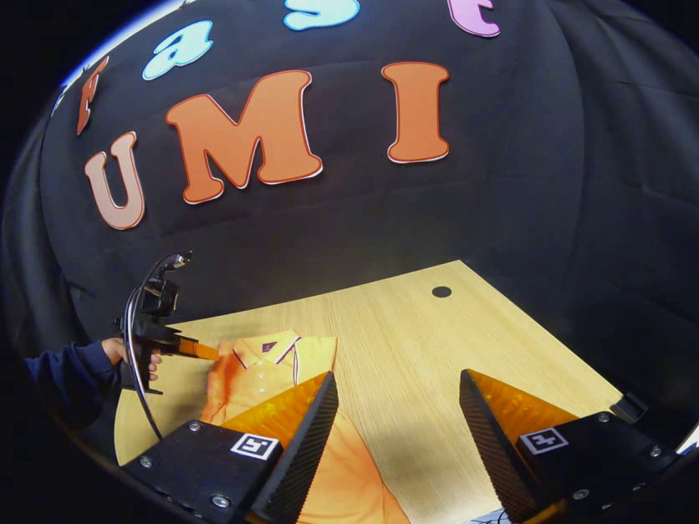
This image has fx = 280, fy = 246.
Question: Let me know the depth of the table at pixel (421, 330). (in centimetres) Return JSON.
Answer: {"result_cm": 57.4}

Question: How much larger is the depth of the surface at (325, 292) than that of the surface at (420, 349)? (in centimetres) Return JSON.
Answer: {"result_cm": 28.9}

Question: What distance separates the surface at (441, 360) from the camera? (in centimetres) Return JSON.
Answer: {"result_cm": 47.5}

Question: Find the distance between the surface at (356, 394) and the camera. (in centimetres) Return JSON.
Answer: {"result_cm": 44.0}

Question: The surface at (378, 419) is how far from the camera? (in centimetres) Return JSON.
Answer: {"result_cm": 37.7}

Question: How far does the camera sit from the surface at (495, 142)? (in centimetres) Return JSON.
Answer: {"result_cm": 60.1}

Question: Checking: how far is the surface at (448, 455) from my camera right now? (in centimetres) Return JSON.
Answer: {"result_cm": 27.9}

